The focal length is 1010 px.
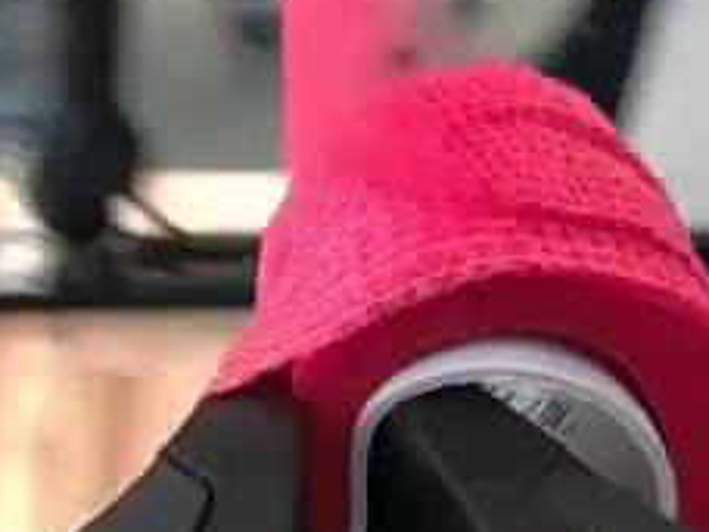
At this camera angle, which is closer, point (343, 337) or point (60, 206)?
point (343, 337)

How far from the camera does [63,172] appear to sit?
660 mm

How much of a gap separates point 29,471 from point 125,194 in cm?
19.5

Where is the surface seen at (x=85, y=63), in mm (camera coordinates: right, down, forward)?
(-163, -122, 588)

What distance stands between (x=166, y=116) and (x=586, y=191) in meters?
2.466

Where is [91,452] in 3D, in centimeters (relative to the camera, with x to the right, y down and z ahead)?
(-17.5, 12.3, 65.7)

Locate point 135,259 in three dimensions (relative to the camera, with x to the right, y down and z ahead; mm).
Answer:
(-173, -5, 778)

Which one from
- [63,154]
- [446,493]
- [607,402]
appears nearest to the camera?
[446,493]

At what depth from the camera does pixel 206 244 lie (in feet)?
2.623

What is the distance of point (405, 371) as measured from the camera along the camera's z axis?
90 millimetres

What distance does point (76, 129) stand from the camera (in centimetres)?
62.9

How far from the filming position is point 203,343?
2.433 ft

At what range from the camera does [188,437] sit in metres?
0.076

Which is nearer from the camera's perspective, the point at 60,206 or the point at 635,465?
the point at 635,465

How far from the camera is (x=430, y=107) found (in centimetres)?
11.5

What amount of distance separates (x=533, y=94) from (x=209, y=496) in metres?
0.069

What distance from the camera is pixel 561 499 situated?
2.75 inches

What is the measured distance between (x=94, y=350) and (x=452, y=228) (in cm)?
66.5

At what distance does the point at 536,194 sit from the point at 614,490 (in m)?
0.035

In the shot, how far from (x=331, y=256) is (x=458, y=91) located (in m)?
0.031

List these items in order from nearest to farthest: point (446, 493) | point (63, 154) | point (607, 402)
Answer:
1. point (446, 493)
2. point (607, 402)
3. point (63, 154)

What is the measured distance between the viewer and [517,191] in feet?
0.327

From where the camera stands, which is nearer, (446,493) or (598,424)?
(446,493)
